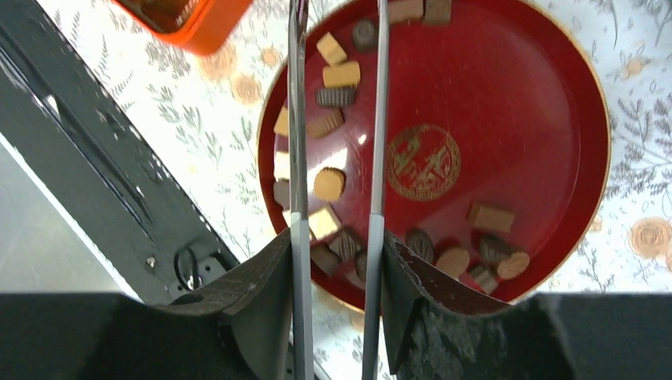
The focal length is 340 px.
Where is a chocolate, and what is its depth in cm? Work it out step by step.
Position in the image: (337, 96)
Opposite edges: (316, 98), (355, 96)
Span in the image = √((355 − 316)² + (98 − 96)²) = 39 px
Physical span ≈ 3.4 cm
Depth = focal length × physical span / span in the image = 340 × 3.4 / 39 = 29.6 cm
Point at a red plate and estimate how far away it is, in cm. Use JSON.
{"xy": [493, 82], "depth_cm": 30.1}
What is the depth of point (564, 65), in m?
0.286
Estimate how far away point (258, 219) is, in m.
0.347
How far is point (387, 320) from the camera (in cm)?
11.0
